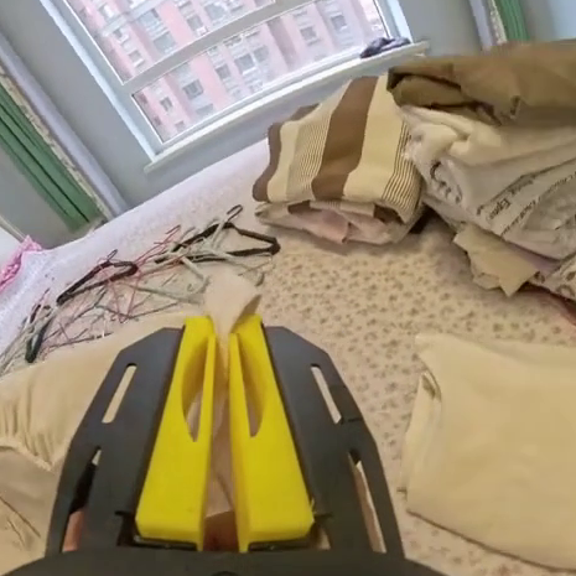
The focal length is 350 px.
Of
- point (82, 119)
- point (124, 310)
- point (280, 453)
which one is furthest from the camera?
point (82, 119)

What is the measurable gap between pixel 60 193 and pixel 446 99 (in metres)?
2.466

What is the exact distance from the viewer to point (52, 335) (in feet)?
3.237

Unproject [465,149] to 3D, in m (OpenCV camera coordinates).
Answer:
(0.192, -0.148, 0.337)

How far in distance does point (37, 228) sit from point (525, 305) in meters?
2.558

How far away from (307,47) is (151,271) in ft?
6.694

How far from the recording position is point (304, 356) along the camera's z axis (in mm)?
98

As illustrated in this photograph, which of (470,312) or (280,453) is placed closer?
(280,453)

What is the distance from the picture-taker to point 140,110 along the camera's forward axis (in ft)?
7.002

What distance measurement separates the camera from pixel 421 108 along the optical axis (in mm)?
412

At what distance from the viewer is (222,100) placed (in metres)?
2.233

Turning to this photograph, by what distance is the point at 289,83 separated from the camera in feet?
7.066

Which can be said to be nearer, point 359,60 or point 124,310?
point 124,310

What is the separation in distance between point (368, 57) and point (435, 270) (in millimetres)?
2079

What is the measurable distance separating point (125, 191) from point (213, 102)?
0.893 metres

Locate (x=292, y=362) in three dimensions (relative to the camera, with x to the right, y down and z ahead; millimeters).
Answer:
(2, 20, 95)

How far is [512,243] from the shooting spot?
1.434 ft

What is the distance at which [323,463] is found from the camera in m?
0.068

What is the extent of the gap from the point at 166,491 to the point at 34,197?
2681 mm

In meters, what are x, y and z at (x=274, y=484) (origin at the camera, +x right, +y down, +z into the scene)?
(-0.002, 0.039, 0.063)

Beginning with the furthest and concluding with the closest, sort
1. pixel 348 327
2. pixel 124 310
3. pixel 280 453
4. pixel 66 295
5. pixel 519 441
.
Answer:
pixel 66 295 > pixel 124 310 > pixel 348 327 > pixel 519 441 > pixel 280 453

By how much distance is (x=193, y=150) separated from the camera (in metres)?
2.185

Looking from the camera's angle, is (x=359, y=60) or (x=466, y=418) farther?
(x=359, y=60)
